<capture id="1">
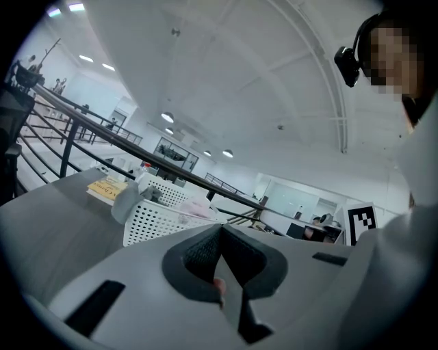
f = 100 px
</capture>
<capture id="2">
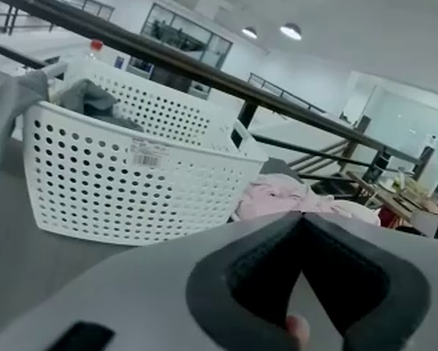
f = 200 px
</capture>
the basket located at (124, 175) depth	1 foot
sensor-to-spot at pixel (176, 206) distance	1 foot
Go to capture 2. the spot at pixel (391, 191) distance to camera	4 feet
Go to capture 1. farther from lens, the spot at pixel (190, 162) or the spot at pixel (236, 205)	the spot at pixel (190, 162)
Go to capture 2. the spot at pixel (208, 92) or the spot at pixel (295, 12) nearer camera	the spot at pixel (295, 12)
